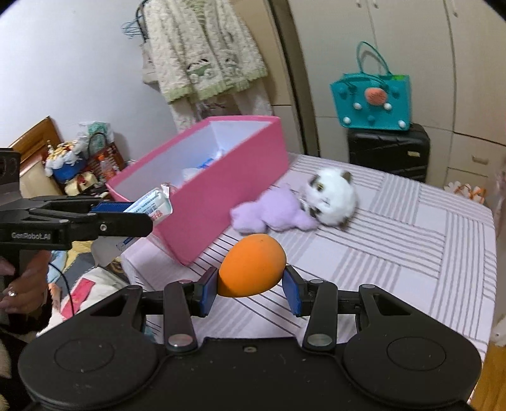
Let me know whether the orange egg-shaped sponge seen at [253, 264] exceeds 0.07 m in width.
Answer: No.
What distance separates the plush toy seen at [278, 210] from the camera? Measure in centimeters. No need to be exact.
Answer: 32 cm.
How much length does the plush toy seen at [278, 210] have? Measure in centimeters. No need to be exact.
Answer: 10 cm.
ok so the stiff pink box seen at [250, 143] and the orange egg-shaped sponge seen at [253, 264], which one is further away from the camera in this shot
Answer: The stiff pink box.
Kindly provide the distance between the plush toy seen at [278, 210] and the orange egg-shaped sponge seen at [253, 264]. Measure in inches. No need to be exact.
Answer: 8 in.
